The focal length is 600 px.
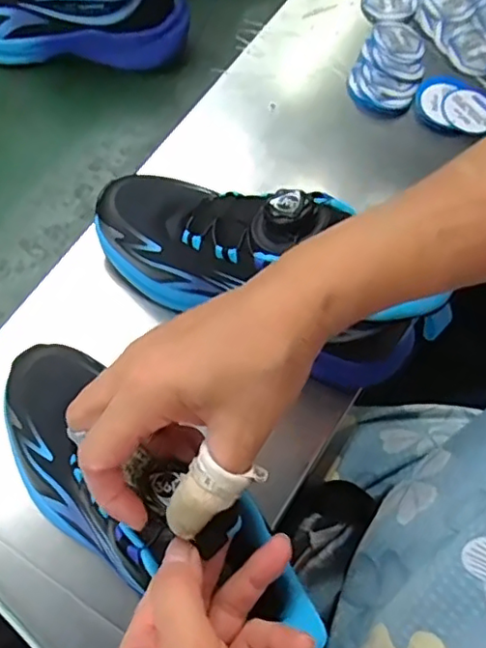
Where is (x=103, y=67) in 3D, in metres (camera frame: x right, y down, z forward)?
(-0.127, -0.230, 0.547)

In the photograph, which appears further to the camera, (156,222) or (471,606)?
(156,222)

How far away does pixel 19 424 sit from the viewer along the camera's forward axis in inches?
13.53

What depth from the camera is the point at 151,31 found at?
0.524m

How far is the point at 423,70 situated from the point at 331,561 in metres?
0.426

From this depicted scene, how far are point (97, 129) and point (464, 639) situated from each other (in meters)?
0.462

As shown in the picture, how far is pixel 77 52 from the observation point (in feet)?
1.754

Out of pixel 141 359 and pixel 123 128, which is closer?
pixel 141 359

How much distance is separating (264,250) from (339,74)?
274 mm

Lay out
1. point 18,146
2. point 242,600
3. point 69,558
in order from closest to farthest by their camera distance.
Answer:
point 242,600 → point 69,558 → point 18,146

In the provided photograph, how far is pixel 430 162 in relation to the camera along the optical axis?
1.733 feet

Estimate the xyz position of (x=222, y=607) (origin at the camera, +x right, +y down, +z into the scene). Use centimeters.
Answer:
(-1.0, 13.2, 26.9)

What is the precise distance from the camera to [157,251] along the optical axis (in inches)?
15.67

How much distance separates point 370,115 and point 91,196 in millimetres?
251

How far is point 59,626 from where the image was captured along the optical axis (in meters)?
0.343

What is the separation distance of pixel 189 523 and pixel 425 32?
1.705 feet

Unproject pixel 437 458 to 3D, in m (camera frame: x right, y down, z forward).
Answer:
(0.102, 0.072, 0.326)

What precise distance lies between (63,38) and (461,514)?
19.12 inches

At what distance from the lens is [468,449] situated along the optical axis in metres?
0.310

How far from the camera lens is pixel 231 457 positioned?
9.64 inches

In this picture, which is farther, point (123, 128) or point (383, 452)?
point (123, 128)

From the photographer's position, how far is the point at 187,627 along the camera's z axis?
22.4 centimetres

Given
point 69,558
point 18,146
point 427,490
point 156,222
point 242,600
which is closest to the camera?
point 242,600
